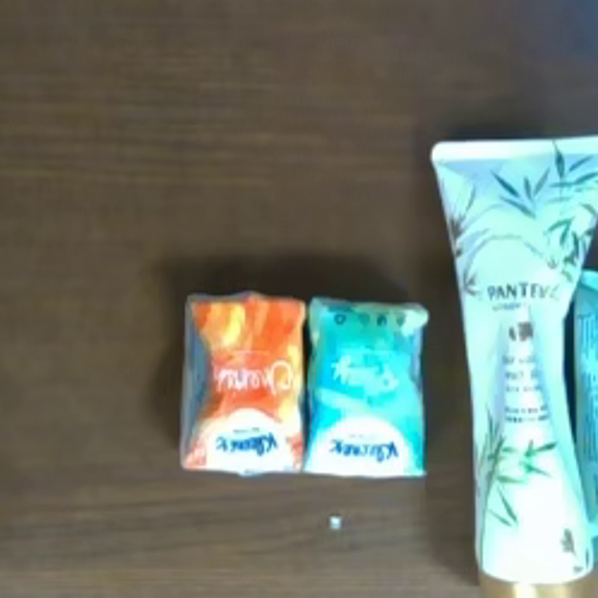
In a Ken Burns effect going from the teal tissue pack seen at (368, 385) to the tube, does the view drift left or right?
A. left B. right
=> B
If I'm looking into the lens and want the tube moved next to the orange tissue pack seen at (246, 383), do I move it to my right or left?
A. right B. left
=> A
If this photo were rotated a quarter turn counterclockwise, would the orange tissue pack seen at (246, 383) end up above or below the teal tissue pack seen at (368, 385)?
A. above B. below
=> B
